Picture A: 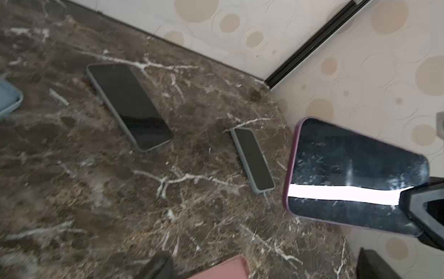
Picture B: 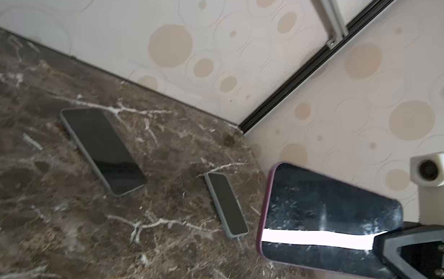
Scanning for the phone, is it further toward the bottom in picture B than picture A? Yes
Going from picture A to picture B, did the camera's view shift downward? No
